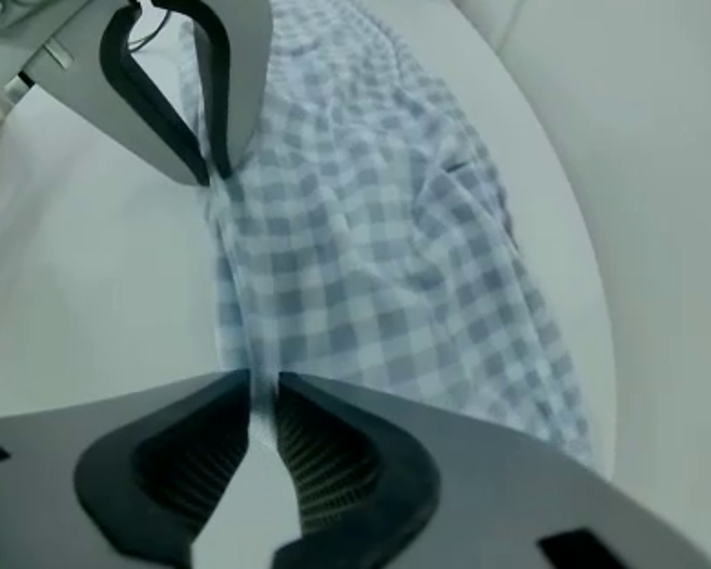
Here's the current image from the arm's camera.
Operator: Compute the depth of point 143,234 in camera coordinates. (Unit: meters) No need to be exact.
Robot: 0.12 m
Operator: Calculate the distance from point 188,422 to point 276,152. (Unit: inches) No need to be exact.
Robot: 6 in
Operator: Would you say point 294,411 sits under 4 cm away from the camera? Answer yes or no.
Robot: no
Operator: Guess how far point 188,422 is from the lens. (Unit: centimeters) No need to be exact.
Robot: 6 cm
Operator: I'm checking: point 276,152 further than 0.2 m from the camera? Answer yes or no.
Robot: no
